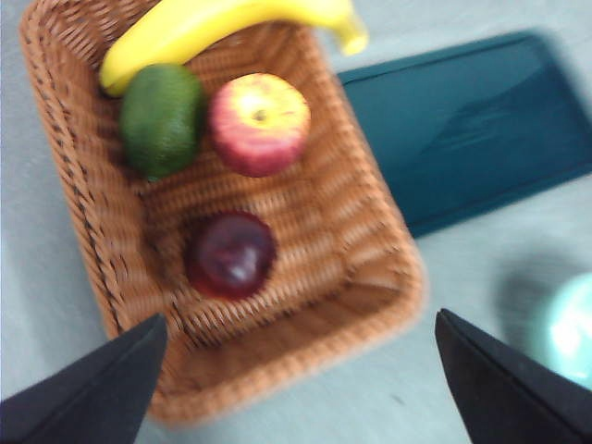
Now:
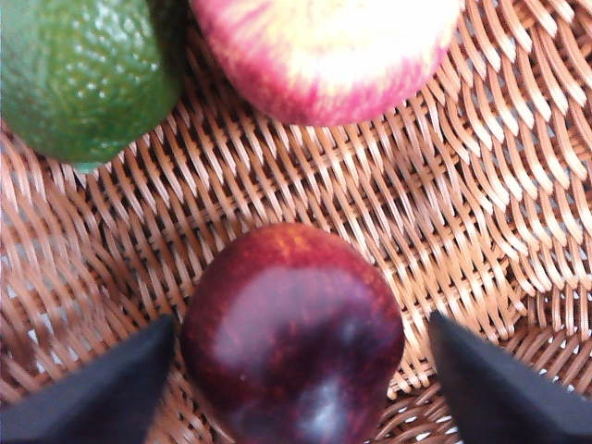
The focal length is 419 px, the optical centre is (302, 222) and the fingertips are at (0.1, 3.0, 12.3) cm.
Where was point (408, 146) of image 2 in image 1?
[297, 196]
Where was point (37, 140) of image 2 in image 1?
[139, 164]
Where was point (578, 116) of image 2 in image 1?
[362, 181]
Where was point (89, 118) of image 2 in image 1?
[163, 158]
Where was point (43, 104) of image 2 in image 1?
[148, 149]
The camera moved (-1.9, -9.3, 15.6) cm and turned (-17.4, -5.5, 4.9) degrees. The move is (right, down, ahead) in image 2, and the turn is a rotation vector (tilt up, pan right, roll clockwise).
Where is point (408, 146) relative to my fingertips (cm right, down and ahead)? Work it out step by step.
Same point in image 1: (297, 196)
Lens distortion: small
With the camera's turn undone = (297, 196) rotated by (17.4, 5.5, -4.9) degrees = (331, 60)
Disparity in y = 60 - 146 = -86 px
Pixels from centre = 60 - 222 = -162 px
Depth = (focal length * move down - pixels from centre * move ahead) / disparity = (419 * (-9.3) - (-162) * 15.6) / (-86) = (-3896.7 - (-2527.2)) / (-86) = -1369.5 / (-86) = 15.9 cm
Right of the camera = (x - centre x) * depth / focal length = (408 - 302) * 15.9 / 419 = 4.0 cm
Down from the camera = (y - centre y) * depth / focal length = (146 - 222) * 15.9 / 419 = -2.9 cm
Offset = (right, down, depth) - fingertips = (4.0, -2.9, 15.9) - (0.1, 3.0, 12.3) = (3.9, -5.9, 3.6) cm
Would the fingertips close on that exact spot? no
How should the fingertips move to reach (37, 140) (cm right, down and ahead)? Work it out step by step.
Same point in image 1: (139, 164)
Lens distortion: small
With the camera's turn undone = (139, 164) rotated by (17.4, 5.5, -4.9) degrees = (162, 43)
Disparity in x = 162 - 37 = 125 px
Pixels from centre = 162 - 302 = -140 px
Depth = (focal length * move right - pixels from centre * move ahead) / disparity = (419 * (-1.9) - (-140) * 15.6) / 125 = (-796.1 - (-2184)) / 125 = 1387.9 / 125 = 11.1 cm
Right of the camera = (x - centre x) * depth / focal length = (37 - 302) * 11.1 / 419 = -7.0 cm
Down from the camera = (y - centre y) * depth / focal length = (140 - 222) * 11.1 / 419 = -2.2 cm
Offset = (right, down, depth) - fingertips = (-7.0, -2.2, 11.1) - (0.1, 3.0, 12.3) = (-7.1, -5.2, -1.2) cm
Would the fingertips close on that exact spot? no
